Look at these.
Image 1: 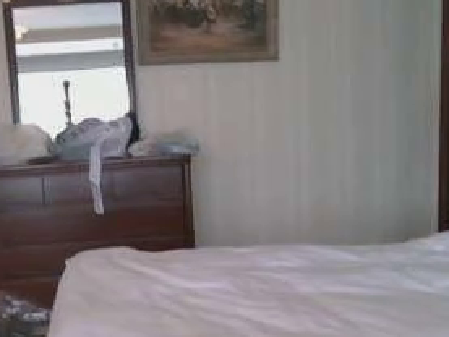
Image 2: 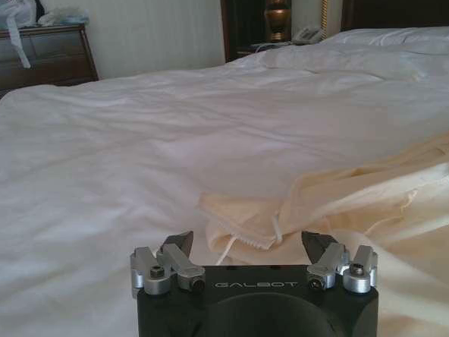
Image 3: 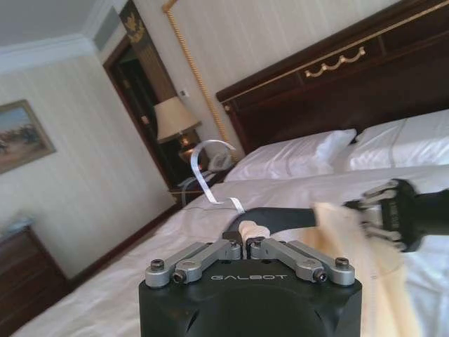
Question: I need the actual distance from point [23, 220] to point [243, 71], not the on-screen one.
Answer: 7.5 ft

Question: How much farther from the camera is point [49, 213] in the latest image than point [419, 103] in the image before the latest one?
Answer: 7.6 ft

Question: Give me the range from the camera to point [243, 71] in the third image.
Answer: 6.8 ft

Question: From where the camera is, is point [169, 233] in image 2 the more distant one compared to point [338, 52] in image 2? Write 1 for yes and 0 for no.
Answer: 0

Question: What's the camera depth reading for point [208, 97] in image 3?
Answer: 8.0 ft

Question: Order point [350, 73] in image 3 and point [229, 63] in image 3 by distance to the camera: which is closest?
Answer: Point [350, 73] in image 3

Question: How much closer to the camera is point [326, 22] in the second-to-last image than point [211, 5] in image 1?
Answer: 5.1 ft

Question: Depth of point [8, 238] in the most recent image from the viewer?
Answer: 7.7 ft

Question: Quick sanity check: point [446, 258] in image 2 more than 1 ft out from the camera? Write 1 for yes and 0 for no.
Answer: 0

